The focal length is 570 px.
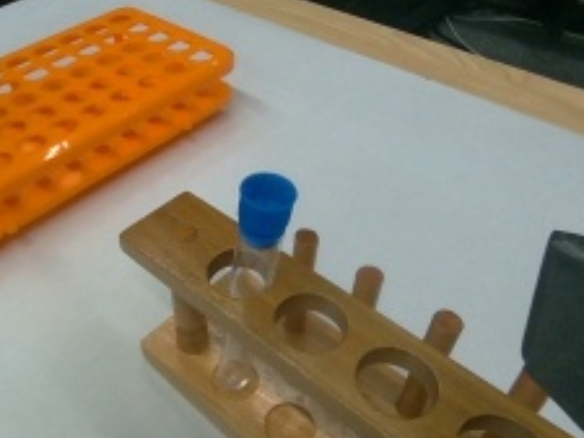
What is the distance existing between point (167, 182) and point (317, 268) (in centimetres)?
11.3

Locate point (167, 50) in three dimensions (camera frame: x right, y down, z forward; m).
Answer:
(-0.087, -0.117, 0.382)

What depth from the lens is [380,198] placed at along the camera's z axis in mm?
354

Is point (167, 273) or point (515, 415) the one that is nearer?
point (515, 415)

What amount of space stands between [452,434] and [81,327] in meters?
0.184

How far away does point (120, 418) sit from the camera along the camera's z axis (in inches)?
9.35

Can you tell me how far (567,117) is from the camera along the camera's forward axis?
18.21 inches

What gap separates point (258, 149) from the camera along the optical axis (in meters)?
0.383

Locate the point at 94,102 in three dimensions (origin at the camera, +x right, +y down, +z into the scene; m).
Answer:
(-0.122, -0.072, 0.333)

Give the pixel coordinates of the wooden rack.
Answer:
(369, 387)

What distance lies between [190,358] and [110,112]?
6.41 inches

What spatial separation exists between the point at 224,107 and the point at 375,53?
17.8cm

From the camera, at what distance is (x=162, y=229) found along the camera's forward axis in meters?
0.204

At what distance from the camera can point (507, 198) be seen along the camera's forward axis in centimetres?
36.0

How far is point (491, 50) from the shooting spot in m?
1.843

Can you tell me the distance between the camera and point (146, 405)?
0.799 feet

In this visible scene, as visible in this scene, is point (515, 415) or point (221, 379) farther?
point (221, 379)
